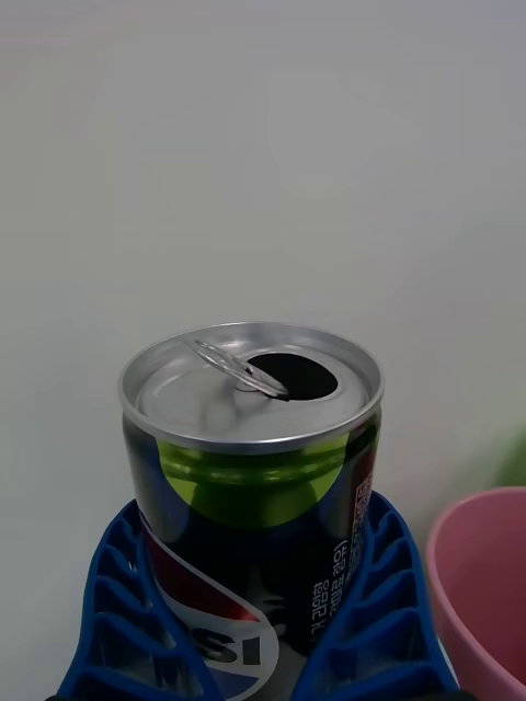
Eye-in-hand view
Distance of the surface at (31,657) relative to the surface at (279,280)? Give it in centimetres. About 26.7 centimetres.
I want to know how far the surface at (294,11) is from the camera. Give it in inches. About 8.3 inches.
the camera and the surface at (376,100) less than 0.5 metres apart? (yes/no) Yes.
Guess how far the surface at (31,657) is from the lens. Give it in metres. About 0.254 metres.
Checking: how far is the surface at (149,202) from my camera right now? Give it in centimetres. About 21.0 centimetres.
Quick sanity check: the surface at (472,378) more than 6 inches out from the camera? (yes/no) Yes.
